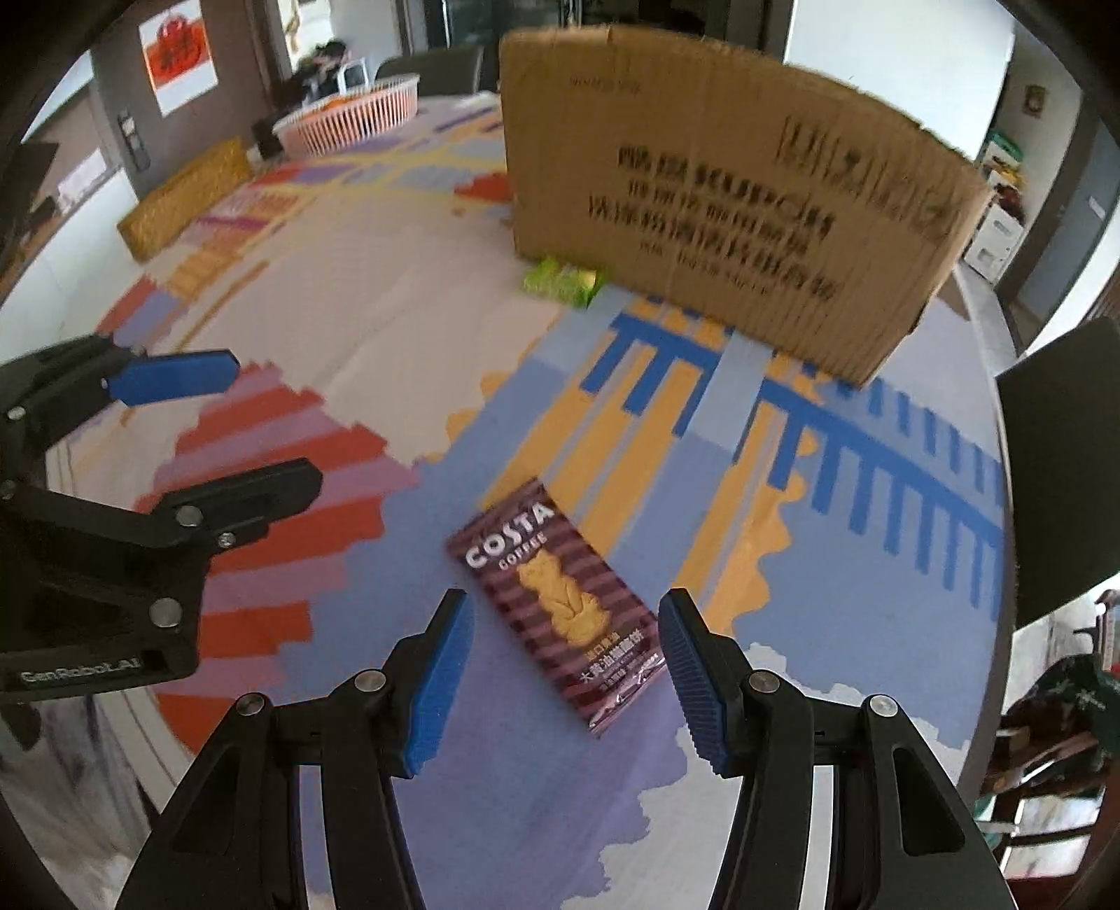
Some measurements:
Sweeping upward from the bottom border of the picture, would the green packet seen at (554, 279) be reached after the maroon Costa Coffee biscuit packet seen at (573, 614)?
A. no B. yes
B
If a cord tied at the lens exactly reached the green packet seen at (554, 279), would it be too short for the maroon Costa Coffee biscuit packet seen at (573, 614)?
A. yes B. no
B
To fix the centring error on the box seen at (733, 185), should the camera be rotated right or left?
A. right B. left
A
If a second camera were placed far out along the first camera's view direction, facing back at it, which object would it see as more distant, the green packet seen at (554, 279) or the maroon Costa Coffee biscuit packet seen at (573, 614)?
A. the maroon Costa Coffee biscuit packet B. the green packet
A
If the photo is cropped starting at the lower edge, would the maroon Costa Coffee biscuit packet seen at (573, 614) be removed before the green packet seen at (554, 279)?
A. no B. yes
B
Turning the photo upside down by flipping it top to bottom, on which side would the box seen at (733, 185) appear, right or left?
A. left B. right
B
